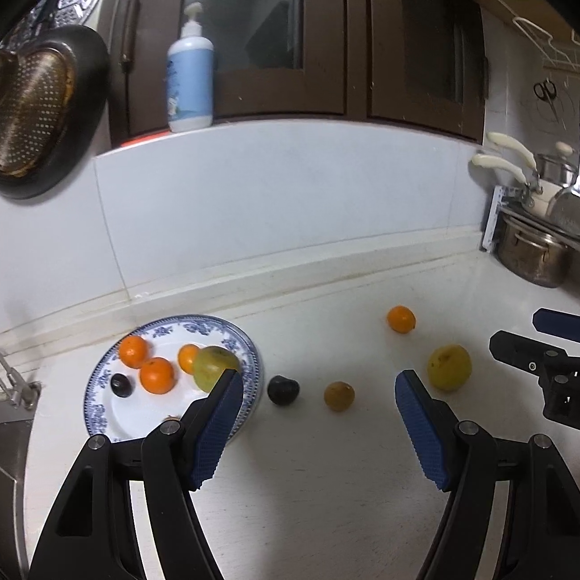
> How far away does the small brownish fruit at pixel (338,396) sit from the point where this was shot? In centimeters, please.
Roughly 24.0 centimeters
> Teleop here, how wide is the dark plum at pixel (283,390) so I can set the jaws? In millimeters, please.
Roughly 30 millimeters
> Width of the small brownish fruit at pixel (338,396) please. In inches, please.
Roughly 1.1 inches
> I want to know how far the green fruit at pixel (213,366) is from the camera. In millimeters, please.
Roughly 236 millimeters
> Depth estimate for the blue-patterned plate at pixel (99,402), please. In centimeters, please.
Roughly 21.8 centimeters
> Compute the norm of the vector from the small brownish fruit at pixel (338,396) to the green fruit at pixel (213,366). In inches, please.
Roughly 4.7 inches
